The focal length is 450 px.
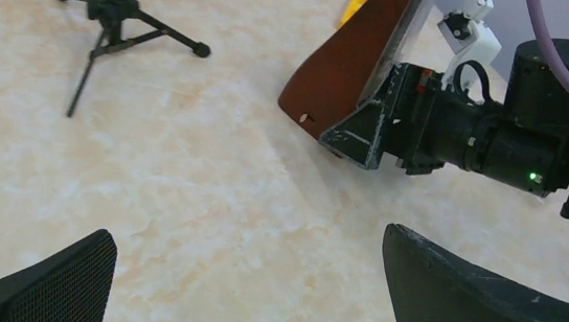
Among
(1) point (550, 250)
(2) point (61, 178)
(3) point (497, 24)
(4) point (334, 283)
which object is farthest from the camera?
(3) point (497, 24)

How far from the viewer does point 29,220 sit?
35.6cm

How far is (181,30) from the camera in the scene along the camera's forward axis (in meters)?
0.561

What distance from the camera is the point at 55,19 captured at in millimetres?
499

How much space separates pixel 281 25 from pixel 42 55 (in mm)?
319

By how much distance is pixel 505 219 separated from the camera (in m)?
0.567

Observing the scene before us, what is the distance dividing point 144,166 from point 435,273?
362 mm

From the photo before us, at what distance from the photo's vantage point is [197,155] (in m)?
0.457

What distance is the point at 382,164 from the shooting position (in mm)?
548

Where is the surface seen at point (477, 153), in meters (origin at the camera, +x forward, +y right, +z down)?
(0.399, 0.164, -0.006)

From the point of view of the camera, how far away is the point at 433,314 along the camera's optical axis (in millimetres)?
107

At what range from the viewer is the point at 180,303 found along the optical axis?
0.362m

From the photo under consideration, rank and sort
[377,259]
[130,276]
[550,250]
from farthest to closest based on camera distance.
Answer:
[550,250] > [377,259] > [130,276]

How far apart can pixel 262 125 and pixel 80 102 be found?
7.66 inches

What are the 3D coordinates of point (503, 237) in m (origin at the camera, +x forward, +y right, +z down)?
(0.546, 0.256, 0.091)

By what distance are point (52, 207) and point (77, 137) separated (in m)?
0.079

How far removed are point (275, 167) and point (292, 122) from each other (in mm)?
74

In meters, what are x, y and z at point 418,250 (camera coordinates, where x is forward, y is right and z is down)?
(0.120, 0.035, 0.023)

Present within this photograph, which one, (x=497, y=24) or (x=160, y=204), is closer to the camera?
(x=160, y=204)

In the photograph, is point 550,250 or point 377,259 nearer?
point 377,259

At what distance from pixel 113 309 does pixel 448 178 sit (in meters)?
0.420

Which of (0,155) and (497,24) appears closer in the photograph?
(0,155)

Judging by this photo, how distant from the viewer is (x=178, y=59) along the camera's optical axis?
53.0 centimetres
